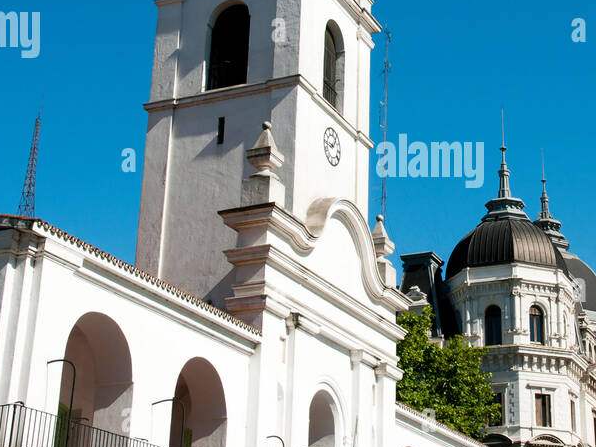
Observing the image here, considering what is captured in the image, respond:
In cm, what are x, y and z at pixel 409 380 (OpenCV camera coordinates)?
(504, 710, 4892)

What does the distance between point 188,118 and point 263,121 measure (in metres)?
2.63

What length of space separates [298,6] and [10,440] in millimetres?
17966

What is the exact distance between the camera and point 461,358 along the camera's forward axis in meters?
50.0

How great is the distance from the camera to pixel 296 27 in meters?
33.6

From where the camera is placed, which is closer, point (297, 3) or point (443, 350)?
point (297, 3)

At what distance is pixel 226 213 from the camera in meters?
29.8

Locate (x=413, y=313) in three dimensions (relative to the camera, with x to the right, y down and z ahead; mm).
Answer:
(5778, 4508, 54079)

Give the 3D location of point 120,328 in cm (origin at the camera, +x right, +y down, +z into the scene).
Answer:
(-375, 224, 2380)

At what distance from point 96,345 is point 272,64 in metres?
12.5

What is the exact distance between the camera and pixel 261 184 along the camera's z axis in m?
29.7

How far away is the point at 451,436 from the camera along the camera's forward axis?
40.6 metres

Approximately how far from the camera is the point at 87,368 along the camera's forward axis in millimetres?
25984

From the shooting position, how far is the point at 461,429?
49032mm

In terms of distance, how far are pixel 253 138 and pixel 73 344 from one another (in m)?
9.43

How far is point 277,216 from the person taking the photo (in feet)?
95.8

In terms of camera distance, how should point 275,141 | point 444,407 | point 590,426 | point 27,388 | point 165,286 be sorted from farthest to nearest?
point 590,426
point 444,407
point 275,141
point 165,286
point 27,388

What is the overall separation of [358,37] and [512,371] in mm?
24149

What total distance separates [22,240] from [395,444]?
18.0m

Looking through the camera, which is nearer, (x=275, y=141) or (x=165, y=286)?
(x=165, y=286)

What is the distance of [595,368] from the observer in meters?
60.6

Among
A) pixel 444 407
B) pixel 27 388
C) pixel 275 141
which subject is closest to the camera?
pixel 27 388

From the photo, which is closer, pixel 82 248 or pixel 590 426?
pixel 82 248
